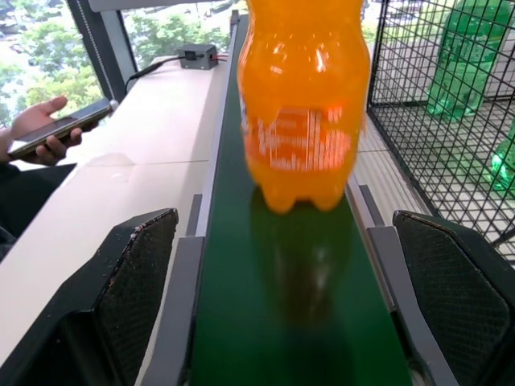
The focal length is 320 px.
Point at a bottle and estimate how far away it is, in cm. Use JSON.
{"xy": [304, 67], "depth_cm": 14.0}
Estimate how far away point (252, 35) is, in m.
0.150
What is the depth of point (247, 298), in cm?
13.7
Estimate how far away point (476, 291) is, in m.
0.064
